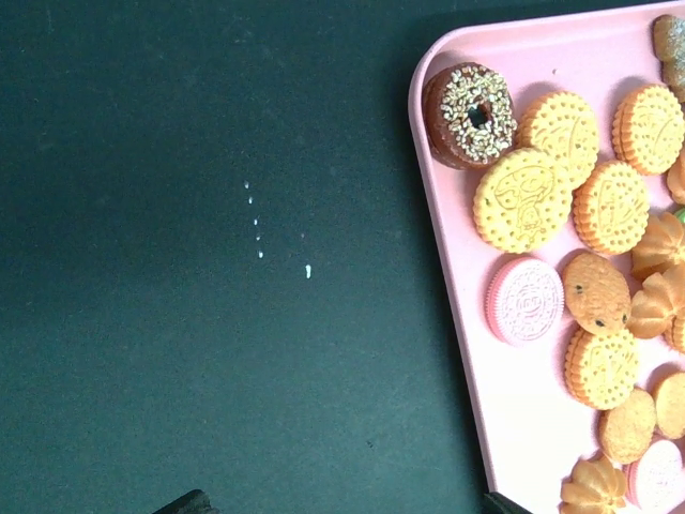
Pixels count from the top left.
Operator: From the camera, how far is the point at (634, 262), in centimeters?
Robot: It's roughly 25.8 cm from the lens.
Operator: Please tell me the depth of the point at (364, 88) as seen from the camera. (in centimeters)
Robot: Maybe 19.5 cm.
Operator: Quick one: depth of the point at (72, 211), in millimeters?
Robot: Depth: 157 mm.
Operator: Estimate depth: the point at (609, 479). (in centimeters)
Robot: I'd say 25.2 cm.
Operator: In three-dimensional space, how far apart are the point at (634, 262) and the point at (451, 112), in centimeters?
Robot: About 15.1 cm, straight-line.
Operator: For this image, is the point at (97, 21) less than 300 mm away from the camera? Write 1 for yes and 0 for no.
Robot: 1
